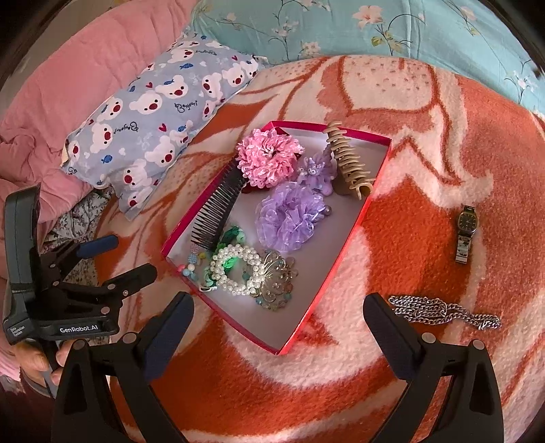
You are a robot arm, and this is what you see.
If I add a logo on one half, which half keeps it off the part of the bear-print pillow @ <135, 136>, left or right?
Right

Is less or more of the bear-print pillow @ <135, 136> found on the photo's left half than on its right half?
More

